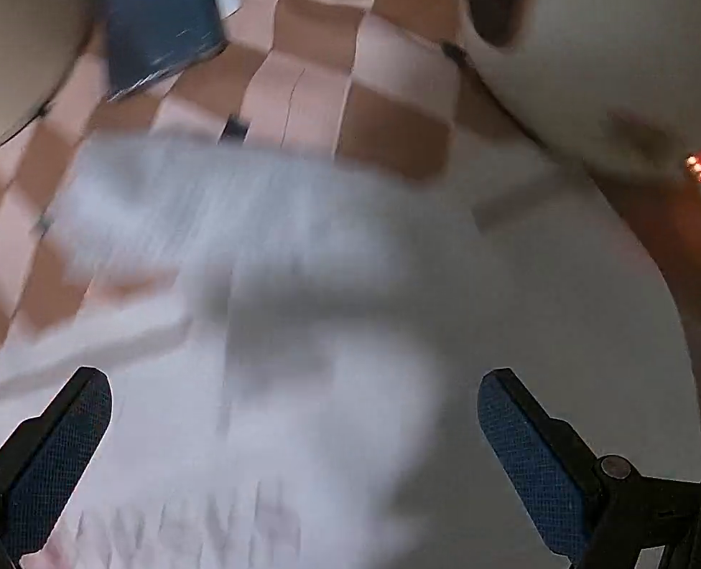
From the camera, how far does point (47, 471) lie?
0.067 m

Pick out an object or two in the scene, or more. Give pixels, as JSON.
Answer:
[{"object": "blurred white crumpled paper", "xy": [240, 196]}, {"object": "dark blue packet", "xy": [161, 17]}]

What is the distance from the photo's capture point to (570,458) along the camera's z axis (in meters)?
0.074

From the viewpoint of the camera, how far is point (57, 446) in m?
0.073

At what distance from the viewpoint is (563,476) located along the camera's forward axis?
0.071 m

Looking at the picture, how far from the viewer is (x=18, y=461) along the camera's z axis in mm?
61

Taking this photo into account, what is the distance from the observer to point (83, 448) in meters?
0.083

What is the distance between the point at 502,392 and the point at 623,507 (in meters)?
0.044

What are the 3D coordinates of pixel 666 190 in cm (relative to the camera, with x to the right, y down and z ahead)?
(15.1, -3.9, 16.8)

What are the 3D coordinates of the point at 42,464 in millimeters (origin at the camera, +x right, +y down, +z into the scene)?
(-58, 37, 66)

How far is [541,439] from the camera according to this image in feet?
0.266

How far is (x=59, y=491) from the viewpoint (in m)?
0.071
